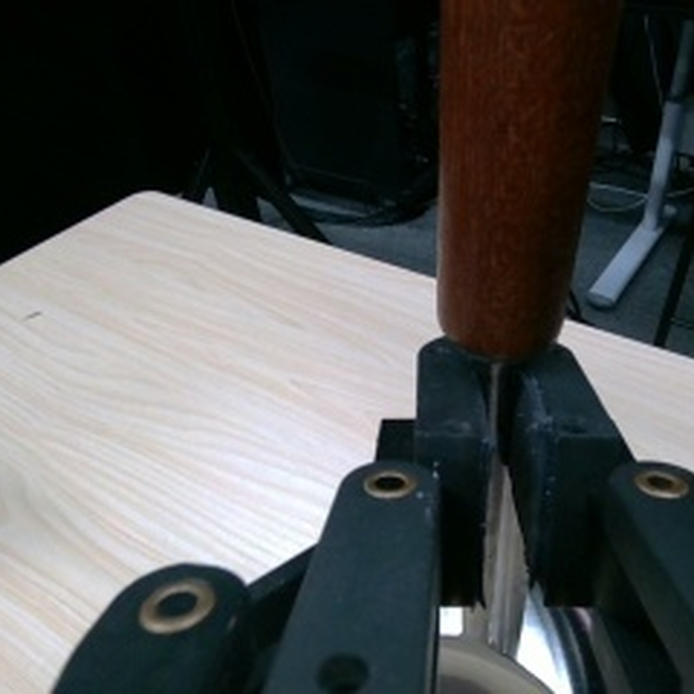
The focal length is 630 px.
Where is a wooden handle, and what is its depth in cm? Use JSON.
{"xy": [524, 50], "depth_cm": 6.7}
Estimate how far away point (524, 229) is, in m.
0.080
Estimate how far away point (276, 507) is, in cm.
40.7
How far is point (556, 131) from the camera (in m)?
0.072
